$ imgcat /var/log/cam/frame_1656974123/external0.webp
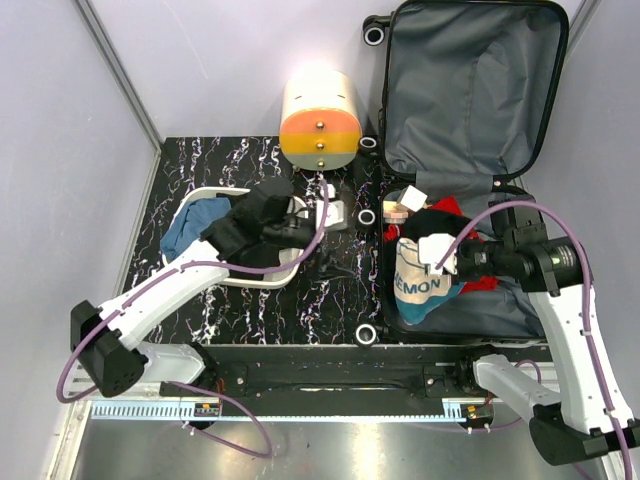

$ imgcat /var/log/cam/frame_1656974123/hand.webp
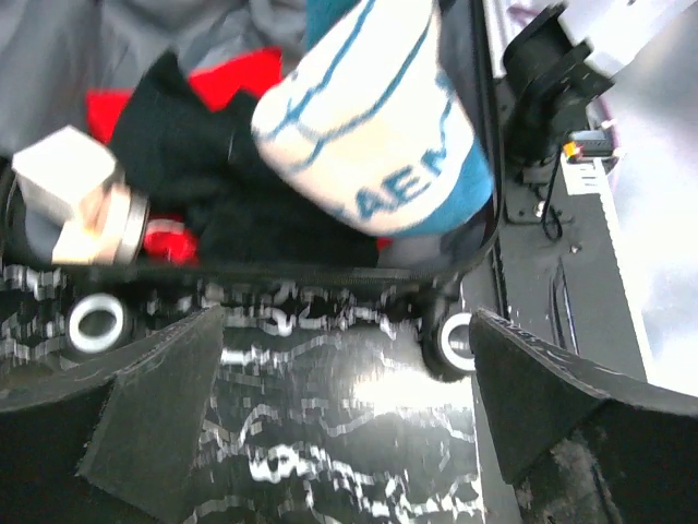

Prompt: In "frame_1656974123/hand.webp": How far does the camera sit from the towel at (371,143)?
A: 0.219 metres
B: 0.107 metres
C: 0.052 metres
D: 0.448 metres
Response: A

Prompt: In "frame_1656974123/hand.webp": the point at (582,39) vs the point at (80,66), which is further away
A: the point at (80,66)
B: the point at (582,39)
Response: A

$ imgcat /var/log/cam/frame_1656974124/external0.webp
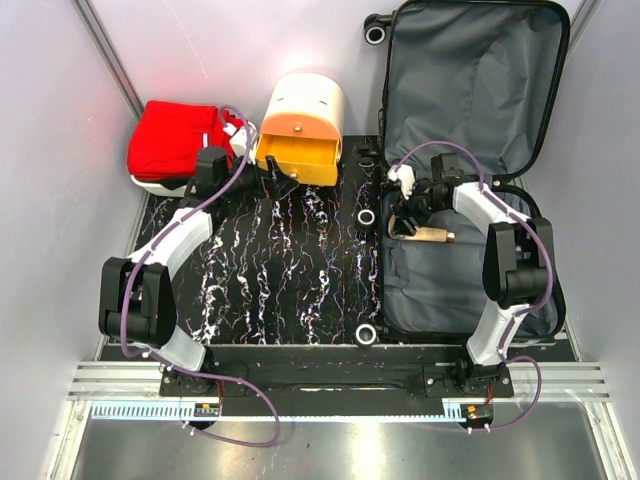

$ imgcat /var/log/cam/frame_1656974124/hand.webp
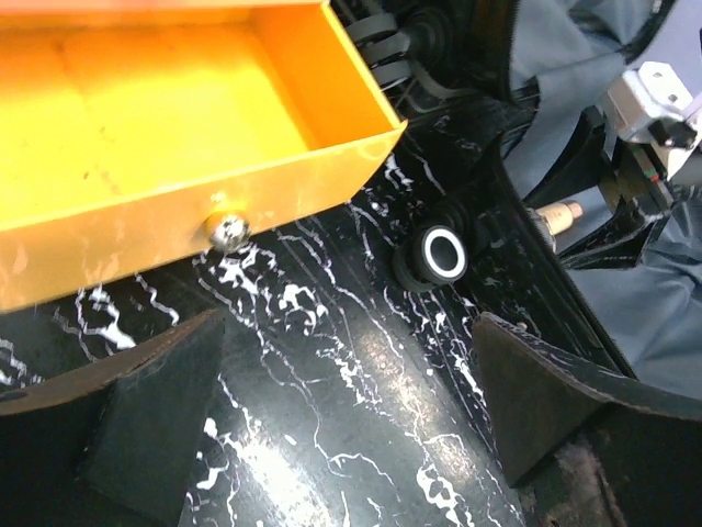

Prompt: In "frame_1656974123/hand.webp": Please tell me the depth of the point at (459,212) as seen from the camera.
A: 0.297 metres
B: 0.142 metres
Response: A

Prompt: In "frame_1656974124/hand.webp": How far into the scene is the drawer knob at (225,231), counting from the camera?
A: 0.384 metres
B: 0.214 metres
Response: B

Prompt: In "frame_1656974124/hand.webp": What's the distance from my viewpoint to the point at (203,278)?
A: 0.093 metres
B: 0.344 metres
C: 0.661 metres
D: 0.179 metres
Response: B

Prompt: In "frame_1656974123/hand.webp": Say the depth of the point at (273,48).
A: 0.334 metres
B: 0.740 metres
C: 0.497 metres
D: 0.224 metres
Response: C

